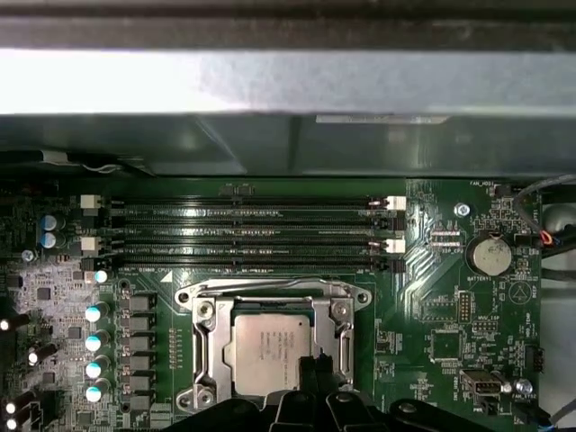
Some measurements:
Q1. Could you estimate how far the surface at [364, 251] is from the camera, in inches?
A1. 7.3 in

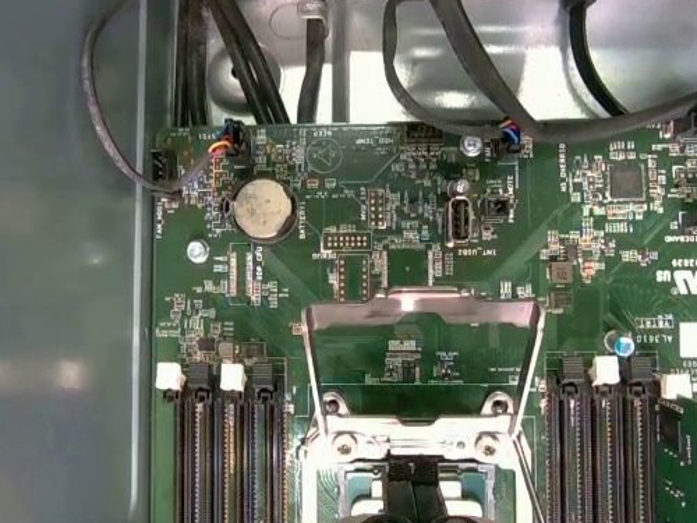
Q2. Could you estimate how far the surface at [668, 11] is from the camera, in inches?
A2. 7.7 in

